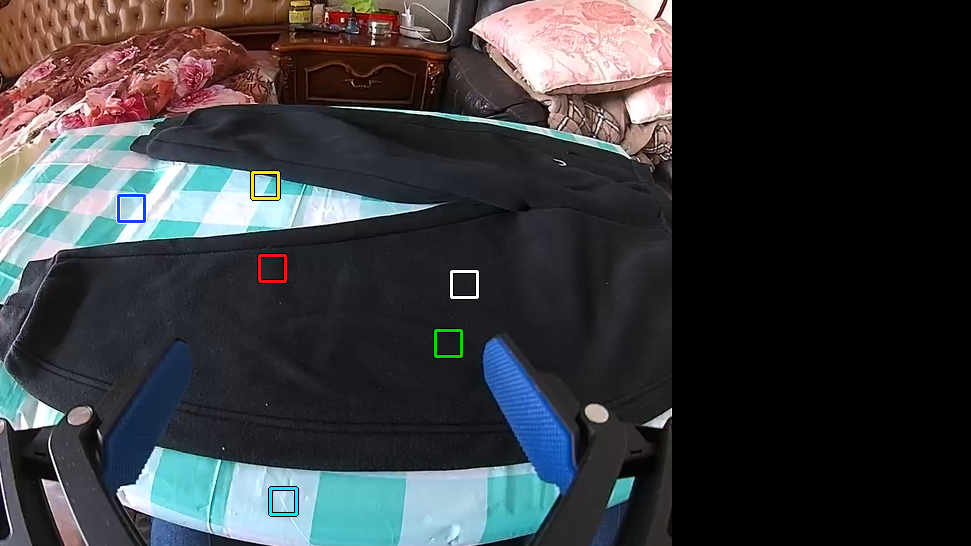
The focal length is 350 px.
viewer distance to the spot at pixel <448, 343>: 29.3 cm.
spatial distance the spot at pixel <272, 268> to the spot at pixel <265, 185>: 15.2 cm.
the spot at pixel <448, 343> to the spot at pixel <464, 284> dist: 6.9 cm.
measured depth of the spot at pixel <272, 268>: 35.5 cm.
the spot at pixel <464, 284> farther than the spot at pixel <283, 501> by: 11.1 cm.
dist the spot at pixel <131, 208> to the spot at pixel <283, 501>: 41.5 cm.
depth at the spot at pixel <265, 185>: 45.4 cm.
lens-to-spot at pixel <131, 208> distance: 43.5 cm.
